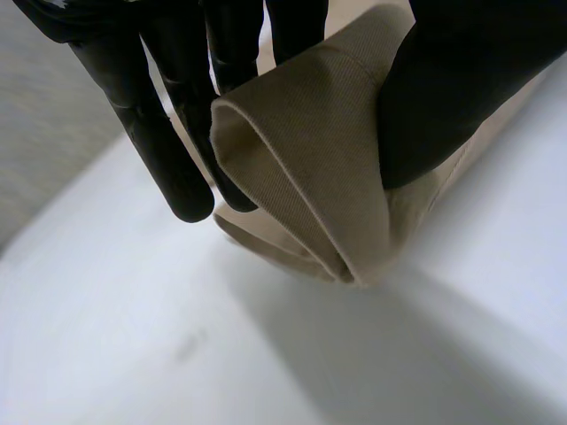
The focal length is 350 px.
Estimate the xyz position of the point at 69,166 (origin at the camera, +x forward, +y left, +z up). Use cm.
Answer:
(66.0, 41.1, 9.5)

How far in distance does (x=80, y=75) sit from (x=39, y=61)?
6.0 cm

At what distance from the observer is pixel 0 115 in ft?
1.839

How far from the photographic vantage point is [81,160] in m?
0.670

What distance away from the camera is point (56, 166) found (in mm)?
646

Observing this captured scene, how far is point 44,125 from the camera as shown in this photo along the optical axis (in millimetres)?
606

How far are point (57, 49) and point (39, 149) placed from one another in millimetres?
175

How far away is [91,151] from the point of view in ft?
2.215

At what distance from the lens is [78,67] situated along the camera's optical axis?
1.973 feet

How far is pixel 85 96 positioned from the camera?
627 millimetres

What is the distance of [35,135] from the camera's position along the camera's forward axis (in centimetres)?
60.4

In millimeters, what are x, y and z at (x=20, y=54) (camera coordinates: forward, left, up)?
(544, 416, 254)

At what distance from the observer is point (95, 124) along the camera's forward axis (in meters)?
0.658

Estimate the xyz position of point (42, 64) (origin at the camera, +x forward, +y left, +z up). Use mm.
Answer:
(567, 397, 249)
